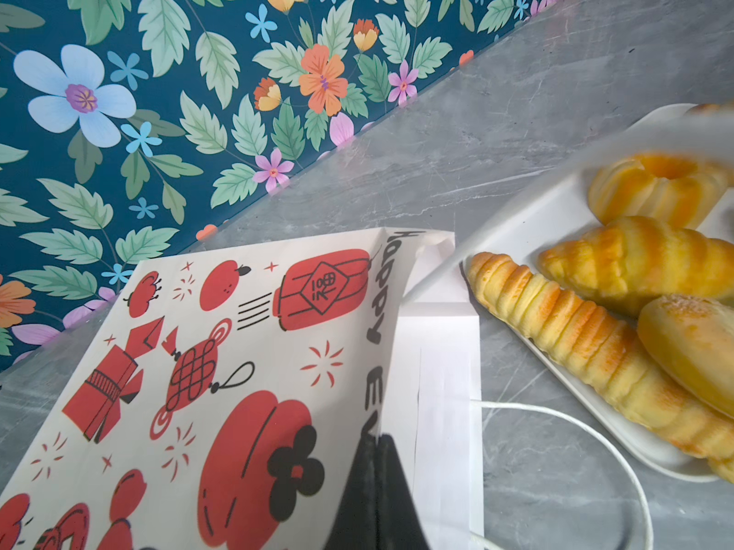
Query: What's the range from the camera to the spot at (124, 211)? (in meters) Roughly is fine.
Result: 0.41 meters
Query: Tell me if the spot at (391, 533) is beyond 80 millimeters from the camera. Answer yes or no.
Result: No
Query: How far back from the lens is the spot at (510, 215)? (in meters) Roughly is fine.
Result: 0.31 meters
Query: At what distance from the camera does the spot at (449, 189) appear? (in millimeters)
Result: 363 millimeters
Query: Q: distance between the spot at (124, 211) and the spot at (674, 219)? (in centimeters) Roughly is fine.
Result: 58 centimeters
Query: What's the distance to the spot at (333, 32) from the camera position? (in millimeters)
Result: 407 millimeters
